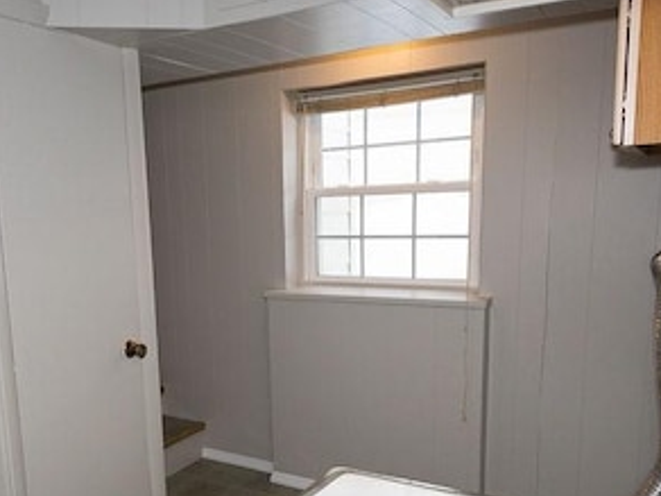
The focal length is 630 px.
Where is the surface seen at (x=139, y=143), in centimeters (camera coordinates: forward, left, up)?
(239, 74, 38)

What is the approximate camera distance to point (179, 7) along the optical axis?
7.16 ft

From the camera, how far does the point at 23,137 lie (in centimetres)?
193

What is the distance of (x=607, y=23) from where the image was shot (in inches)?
106

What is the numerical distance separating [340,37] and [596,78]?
102cm

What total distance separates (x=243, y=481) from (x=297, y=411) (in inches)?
22.0

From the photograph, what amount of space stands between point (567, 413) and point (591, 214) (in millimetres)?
836

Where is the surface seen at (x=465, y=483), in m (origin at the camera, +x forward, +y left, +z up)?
(2.90, -0.61, -1.10)

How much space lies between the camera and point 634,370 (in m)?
2.65

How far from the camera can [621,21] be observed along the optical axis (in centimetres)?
178

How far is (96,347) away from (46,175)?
0.62 meters

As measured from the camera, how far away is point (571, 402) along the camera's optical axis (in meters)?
2.77

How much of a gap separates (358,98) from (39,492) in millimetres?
2325

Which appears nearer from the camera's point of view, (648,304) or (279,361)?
(648,304)

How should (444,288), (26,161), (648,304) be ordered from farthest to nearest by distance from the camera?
(444,288)
(648,304)
(26,161)

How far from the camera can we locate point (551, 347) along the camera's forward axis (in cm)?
281

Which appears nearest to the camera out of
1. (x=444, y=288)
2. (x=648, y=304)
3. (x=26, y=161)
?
(x=26, y=161)

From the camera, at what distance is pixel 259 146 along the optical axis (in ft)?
11.2

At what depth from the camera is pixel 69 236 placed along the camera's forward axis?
2078 mm

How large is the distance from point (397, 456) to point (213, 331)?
128 cm

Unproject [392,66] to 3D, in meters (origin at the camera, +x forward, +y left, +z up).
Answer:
(3.08, -0.26, 0.79)

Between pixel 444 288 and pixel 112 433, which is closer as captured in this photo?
pixel 112 433

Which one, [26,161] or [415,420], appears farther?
[415,420]
